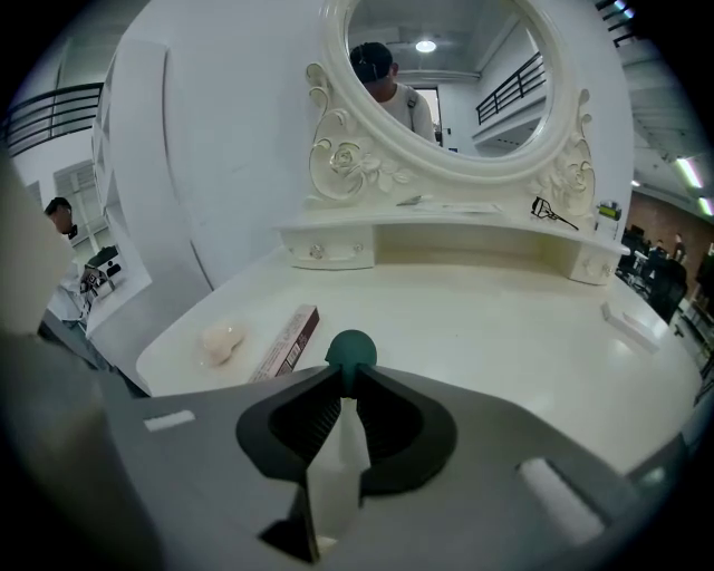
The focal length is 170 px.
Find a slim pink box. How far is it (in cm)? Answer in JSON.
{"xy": [287, 342], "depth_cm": 13.8}
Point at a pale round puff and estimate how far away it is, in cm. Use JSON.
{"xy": [221, 342], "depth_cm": 14.0}
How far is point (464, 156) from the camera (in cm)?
22.9
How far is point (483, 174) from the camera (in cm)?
23.1
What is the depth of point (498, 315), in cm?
16.0
